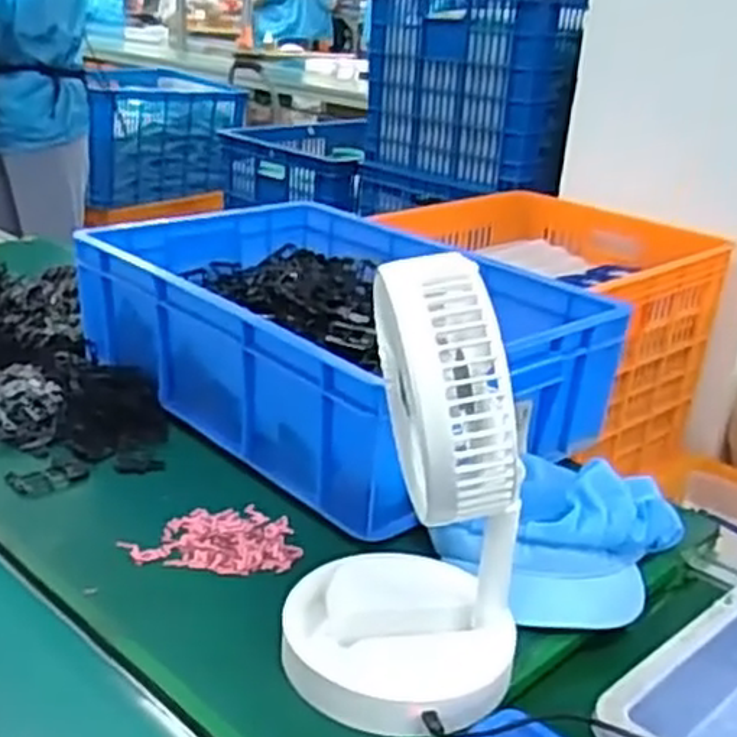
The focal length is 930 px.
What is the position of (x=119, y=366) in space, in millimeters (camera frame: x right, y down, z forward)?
(-272, -2, 1005)

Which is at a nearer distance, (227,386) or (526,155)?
(227,386)

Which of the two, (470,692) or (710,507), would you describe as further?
(710,507)

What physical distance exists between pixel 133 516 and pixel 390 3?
134.3 cm

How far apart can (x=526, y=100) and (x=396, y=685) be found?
132.7cm

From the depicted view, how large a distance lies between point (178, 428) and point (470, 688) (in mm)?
455

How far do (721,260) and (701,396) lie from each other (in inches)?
11.16

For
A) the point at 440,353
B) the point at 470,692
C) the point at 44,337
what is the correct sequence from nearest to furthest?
the point at 440,353
the point at 470,692
the point at 44,337

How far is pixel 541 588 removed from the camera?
27.34 inches

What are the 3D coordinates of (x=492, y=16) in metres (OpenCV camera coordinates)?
(0.214, -0.612, 1.666)

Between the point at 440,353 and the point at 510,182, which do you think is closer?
the point at 440,353

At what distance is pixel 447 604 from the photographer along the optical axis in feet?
2.20

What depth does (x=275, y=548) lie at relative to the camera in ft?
2.43

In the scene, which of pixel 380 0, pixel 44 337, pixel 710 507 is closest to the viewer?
pixel 44 337

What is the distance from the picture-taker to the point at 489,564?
0.63 m

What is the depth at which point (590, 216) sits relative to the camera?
65.22 inches

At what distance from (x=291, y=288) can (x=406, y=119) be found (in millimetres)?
938

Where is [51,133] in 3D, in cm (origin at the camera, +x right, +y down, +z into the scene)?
(-76.0, -56.1, 222.9)

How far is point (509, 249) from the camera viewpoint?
5.608ft

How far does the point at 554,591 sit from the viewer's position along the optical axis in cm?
69.8

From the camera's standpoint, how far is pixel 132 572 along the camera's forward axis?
705 millimetres

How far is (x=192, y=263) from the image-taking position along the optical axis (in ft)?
3.60

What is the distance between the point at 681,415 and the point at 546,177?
19.62 inches
